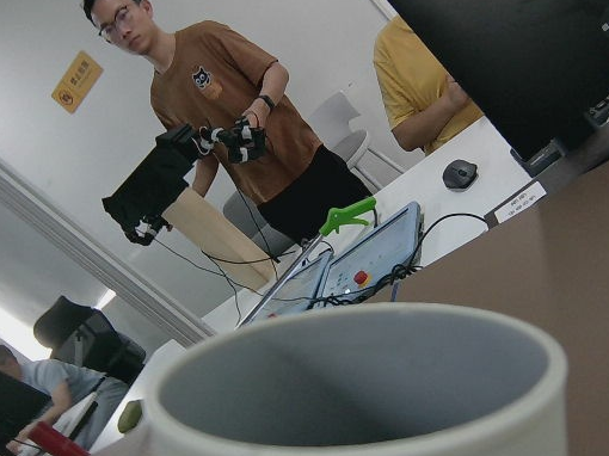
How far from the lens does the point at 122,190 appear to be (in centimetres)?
174.3

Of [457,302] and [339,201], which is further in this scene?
[339,201]

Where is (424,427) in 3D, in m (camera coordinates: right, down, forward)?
(0.034, 0.056, 0.155)

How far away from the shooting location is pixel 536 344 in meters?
0.120

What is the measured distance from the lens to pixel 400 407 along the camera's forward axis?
156mm

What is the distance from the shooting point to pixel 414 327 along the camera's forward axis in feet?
0.481

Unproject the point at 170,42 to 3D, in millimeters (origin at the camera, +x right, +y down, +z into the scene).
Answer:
(-492, -682, 2045)

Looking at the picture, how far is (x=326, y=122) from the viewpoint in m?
2.568

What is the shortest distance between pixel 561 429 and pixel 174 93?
2.097 meters

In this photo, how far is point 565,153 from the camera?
2.841 ft

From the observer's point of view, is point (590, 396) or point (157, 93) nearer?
point (590, 396)

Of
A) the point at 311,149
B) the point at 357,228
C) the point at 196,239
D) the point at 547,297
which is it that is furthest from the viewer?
the point at 311,149

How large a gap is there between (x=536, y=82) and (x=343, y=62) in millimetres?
2032

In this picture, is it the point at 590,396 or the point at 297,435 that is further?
the point at 590,396

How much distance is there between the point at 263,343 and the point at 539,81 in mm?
682

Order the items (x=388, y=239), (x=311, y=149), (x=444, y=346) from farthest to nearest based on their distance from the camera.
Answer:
(x=311, y=149) > (x=388, y=239) > (x=444, y=346)

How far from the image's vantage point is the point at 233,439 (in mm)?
140

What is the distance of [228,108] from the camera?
1996 mm

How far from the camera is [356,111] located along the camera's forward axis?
248.3 cm

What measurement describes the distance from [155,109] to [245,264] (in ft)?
2.633

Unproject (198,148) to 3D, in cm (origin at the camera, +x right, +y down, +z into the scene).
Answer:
(-30.7, -23.2, 162.0)

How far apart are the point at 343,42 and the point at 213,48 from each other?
83.4 cm

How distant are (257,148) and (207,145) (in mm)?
207
